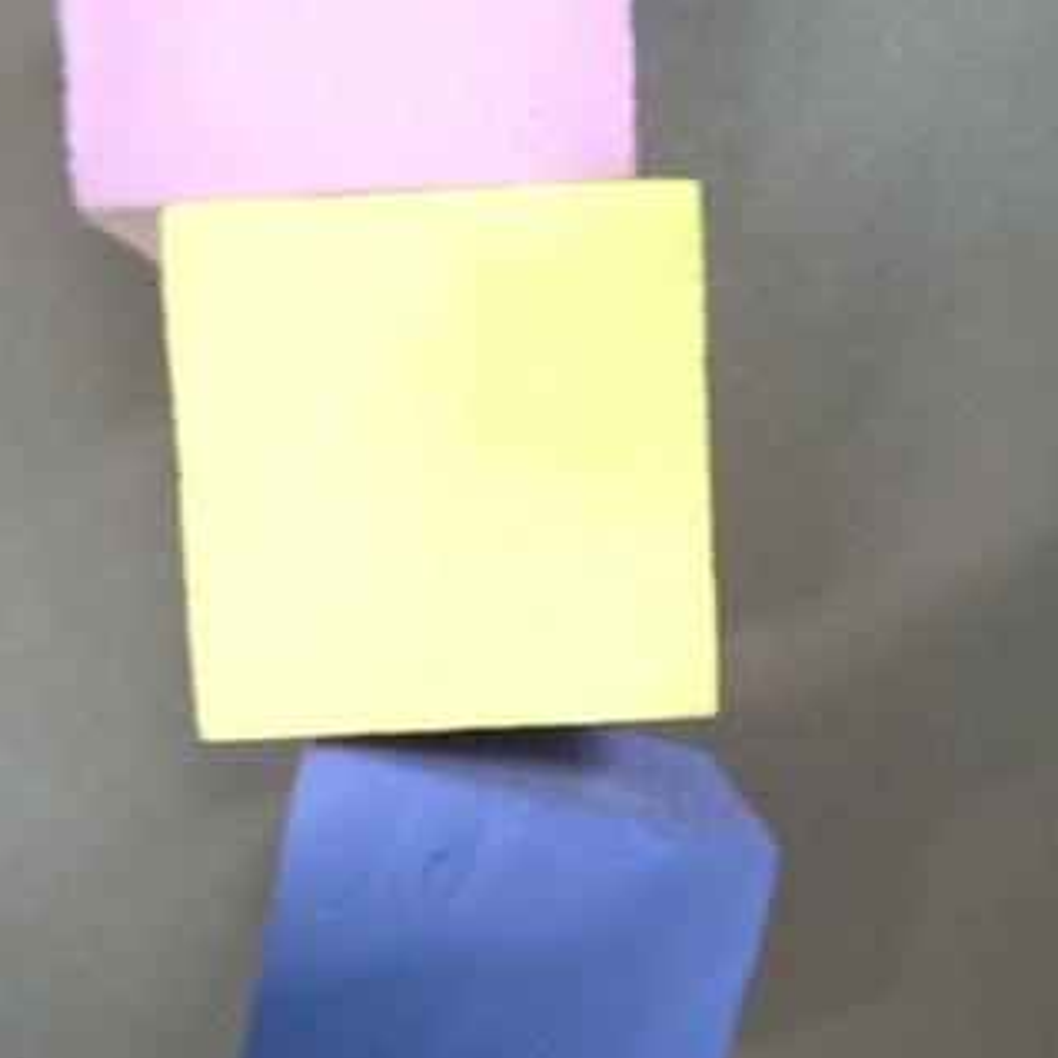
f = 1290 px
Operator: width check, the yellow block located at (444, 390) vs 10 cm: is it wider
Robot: No
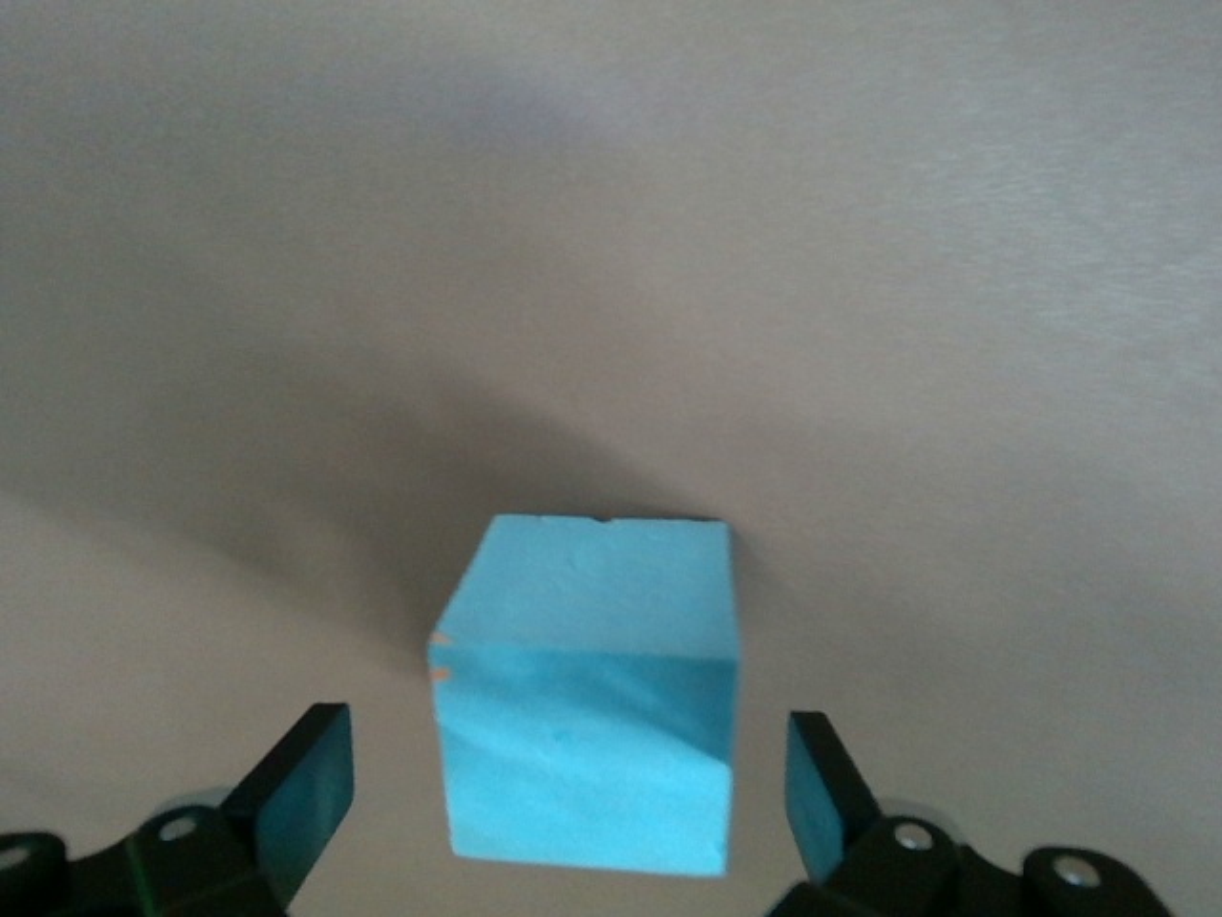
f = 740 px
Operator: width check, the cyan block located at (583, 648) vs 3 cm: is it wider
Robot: Yes
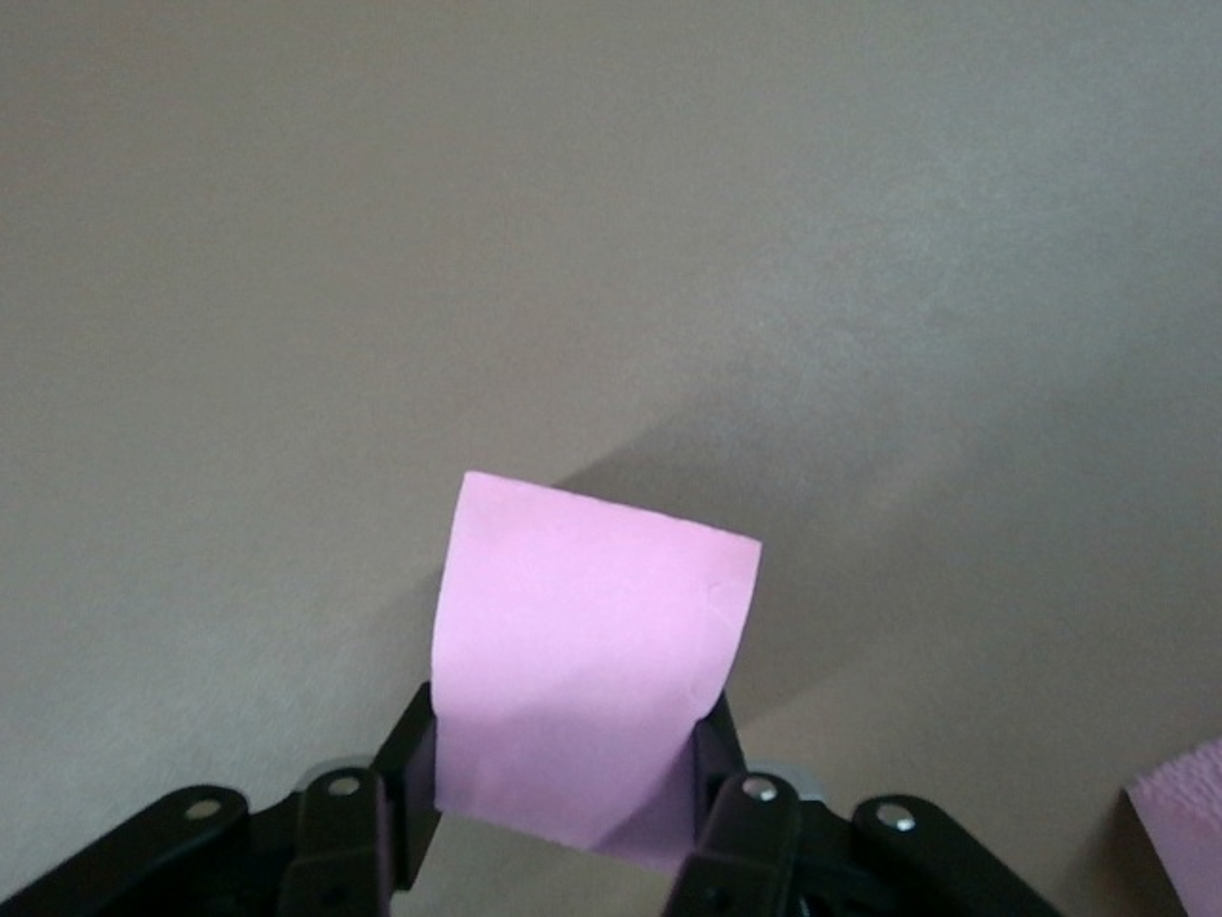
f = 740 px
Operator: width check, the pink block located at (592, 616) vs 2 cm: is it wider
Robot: Yes
